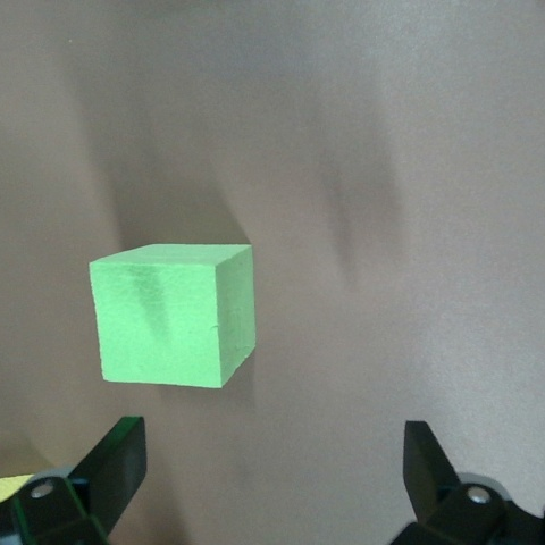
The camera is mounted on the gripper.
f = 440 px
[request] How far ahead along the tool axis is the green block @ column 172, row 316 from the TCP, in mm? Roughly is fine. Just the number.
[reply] 37
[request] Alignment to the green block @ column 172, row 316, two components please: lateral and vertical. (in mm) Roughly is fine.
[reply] 49 left, 42 up
